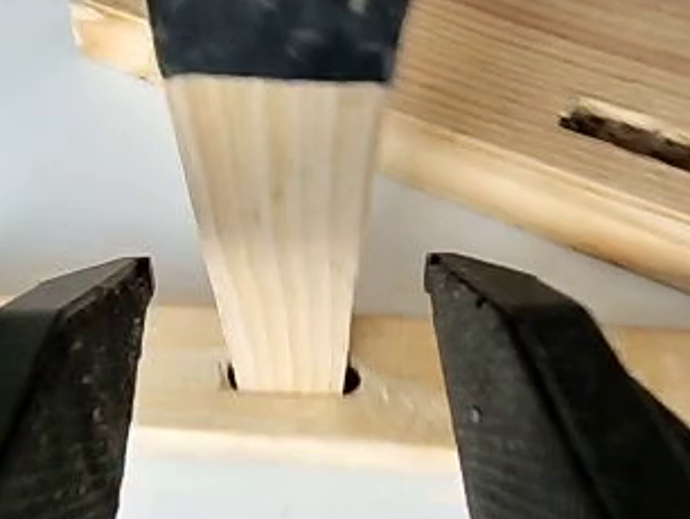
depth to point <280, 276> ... 0.111 metres.
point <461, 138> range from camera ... 0.192 metres.
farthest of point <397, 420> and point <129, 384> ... Point <397, 420>.
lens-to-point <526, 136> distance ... 0.191 metres.
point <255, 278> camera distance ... 0.111 metres.
